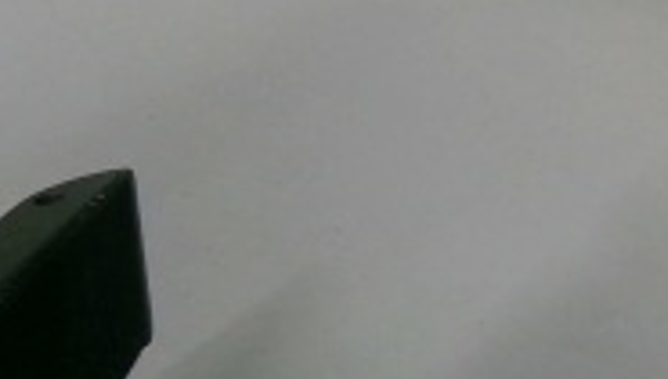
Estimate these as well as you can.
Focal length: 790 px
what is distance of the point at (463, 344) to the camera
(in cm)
12.2cm.
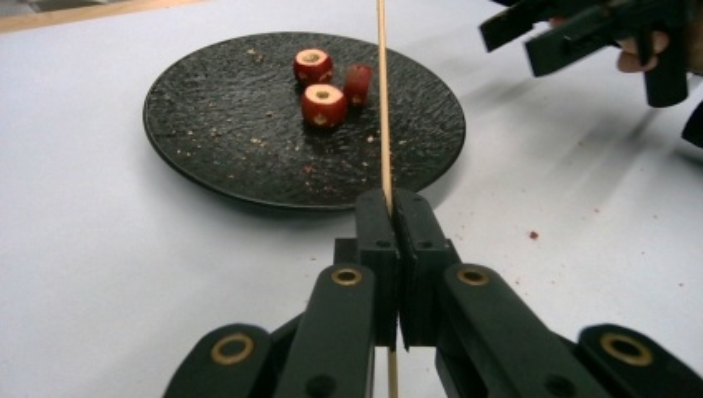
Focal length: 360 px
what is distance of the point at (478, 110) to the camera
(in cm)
30.1cm.
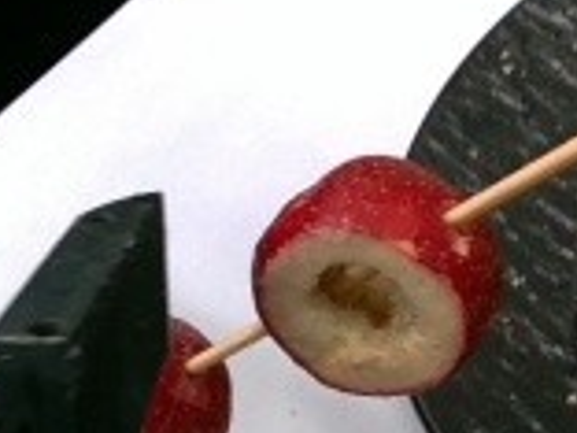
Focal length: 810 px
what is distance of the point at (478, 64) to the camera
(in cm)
21.0cm.
